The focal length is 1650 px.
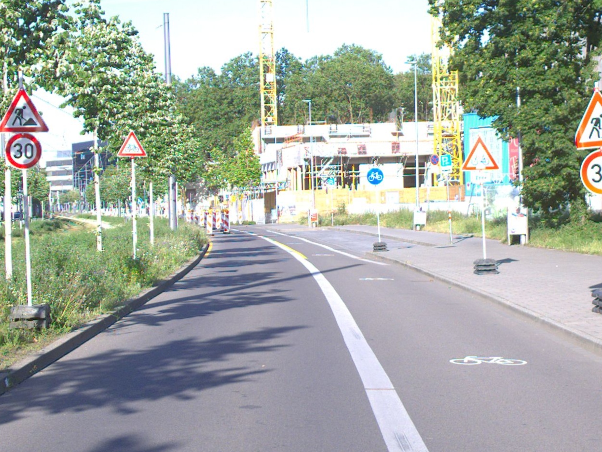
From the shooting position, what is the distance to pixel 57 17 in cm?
2368

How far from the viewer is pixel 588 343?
61.8 feet

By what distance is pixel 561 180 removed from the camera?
170ft

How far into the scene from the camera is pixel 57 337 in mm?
17855

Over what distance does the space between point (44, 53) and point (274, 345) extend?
6.88 meters

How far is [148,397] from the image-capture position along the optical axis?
13.5 meters

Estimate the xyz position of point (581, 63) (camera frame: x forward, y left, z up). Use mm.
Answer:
(52792, -8957, 5142)

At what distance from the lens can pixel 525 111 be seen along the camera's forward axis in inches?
2103

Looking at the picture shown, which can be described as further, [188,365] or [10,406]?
[188,365]

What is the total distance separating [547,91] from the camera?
5554 cm

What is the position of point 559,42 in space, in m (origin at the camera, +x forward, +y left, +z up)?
(51.98, -8.14, 5.72)

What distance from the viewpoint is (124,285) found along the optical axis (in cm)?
2498

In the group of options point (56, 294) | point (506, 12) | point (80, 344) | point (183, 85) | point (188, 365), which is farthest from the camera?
point (506, 12)

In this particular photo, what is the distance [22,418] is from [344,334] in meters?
8.60

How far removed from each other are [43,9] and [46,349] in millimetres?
7795

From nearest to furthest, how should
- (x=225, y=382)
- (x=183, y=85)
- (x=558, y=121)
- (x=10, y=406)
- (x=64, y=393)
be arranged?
(x=10, y=406)
(x=64, y=393)
(x=225, y=382)
(x=183, y=85)
(x=558, y=121)

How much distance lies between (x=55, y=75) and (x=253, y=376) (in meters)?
9.33

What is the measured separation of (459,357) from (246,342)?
299 centimetres

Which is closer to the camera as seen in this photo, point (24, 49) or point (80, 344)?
point (80, 344)

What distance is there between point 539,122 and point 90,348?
35.4 meters

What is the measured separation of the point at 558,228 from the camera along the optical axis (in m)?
53.6

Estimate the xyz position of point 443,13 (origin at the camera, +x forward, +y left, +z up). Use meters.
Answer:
(58.98, -5.08, 7.52)

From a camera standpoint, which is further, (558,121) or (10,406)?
(558,121)
